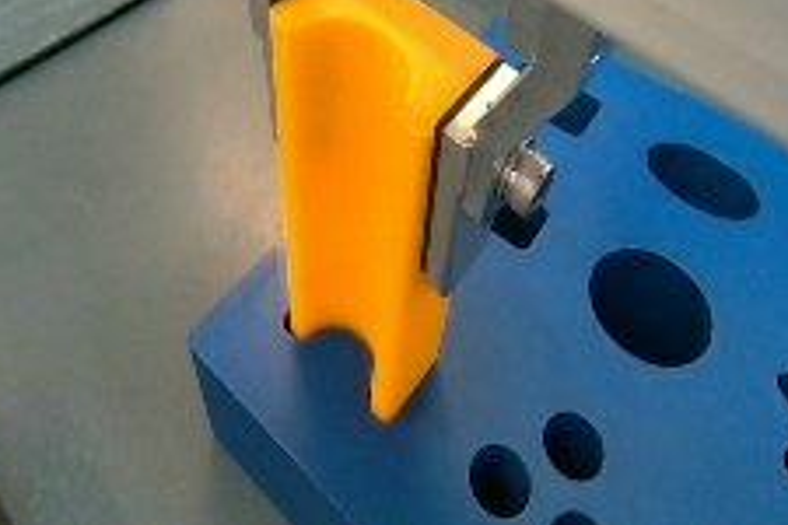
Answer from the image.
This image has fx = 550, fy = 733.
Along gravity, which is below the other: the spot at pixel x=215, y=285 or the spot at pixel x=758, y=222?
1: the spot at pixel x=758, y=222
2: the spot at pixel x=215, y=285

2

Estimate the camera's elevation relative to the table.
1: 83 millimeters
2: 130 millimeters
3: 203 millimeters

3

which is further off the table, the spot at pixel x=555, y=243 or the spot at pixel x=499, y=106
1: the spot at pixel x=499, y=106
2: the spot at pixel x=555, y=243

1

